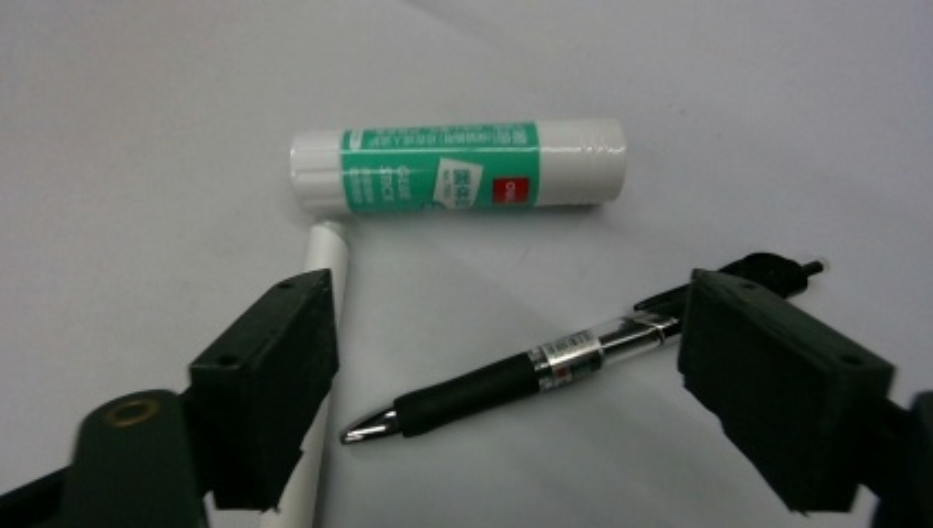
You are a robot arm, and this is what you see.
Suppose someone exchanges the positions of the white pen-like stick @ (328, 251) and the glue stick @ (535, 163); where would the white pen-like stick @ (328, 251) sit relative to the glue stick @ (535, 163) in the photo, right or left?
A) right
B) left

A

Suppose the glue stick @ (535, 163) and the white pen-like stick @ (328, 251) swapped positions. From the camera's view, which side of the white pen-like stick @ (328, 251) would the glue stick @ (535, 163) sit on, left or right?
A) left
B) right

A

